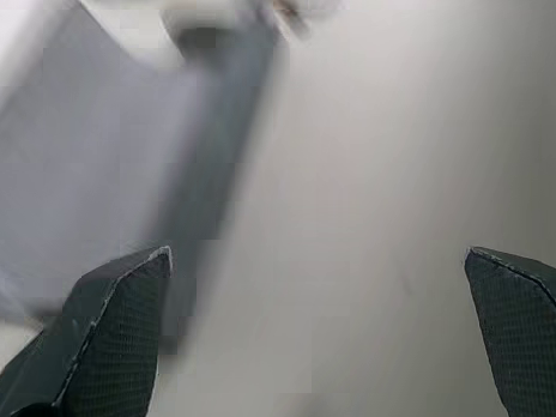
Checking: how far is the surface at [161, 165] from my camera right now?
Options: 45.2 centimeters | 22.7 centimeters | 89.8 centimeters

22.7 centimeters

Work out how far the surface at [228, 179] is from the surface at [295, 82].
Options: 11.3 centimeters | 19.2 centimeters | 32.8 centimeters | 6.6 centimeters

6.6 centimeters

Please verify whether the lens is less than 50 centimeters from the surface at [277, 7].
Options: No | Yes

Yes

